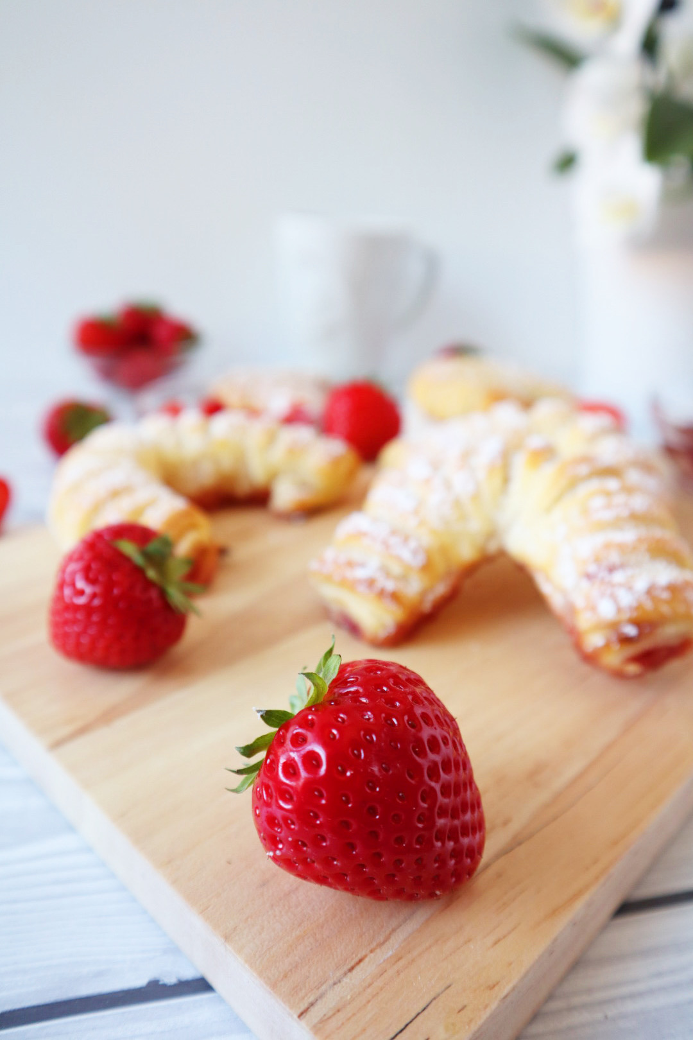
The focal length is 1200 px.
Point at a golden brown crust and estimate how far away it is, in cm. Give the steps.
Position in the image: (194, 476)
Endpoints: (53, 490), (357, 459)
Span in the image = √((357 - 53)² + (490 - 459)²) = 306 px
Real span ≈ 10.0 cm
Distance = focal length · real span / span in the image = 1200 · 10.0 / 306 = 39.2 cm
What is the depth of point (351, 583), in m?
0.32
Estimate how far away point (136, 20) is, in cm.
51.0
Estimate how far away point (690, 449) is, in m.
0.41
